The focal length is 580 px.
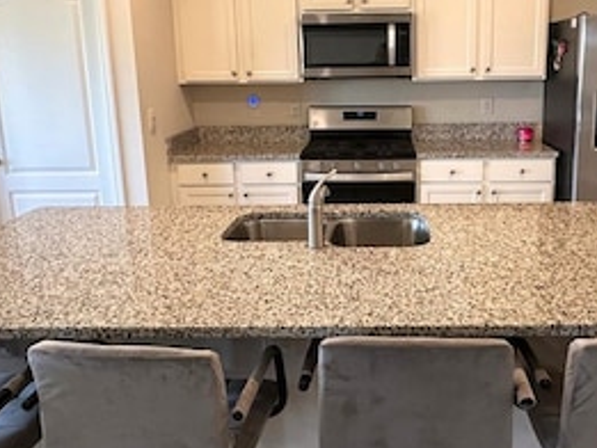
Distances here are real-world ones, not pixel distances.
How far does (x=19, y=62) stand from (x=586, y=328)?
339 cm

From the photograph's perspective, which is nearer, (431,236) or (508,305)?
(508,305)

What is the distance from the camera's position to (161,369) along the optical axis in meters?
1.25

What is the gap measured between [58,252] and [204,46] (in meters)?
2.32

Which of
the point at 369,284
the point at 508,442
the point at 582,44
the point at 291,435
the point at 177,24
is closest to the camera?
the point at 508,442

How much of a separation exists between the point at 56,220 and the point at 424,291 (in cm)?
151

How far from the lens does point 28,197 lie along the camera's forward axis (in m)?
3.77

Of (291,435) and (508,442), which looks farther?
(291,435)

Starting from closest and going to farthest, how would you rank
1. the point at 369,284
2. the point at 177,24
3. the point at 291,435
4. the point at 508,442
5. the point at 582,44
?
the point at 508,442
the point at 369,284
the point at 291,435
the point at 582,44
the point at 177,24

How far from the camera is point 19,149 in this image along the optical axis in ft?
12.1

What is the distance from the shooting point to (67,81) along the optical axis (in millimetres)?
3512

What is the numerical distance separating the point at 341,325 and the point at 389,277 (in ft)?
0.98

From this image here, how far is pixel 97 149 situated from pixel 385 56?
1.85 meters

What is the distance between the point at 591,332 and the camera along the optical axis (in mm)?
1257

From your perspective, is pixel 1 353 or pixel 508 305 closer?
pixel 508 305

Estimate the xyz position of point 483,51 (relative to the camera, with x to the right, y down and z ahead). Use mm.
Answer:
(1247, -1152, 3652)

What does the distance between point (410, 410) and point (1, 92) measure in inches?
129

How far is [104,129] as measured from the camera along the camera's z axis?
3.53 m

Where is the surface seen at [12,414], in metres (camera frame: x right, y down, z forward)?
(-0.73, 0.49, 1.70)

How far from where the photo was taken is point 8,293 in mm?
1648

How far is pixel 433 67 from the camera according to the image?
3.72 m

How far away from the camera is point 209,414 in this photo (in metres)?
1.28

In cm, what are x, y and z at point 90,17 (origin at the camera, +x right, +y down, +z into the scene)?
(-114, -119, 341)
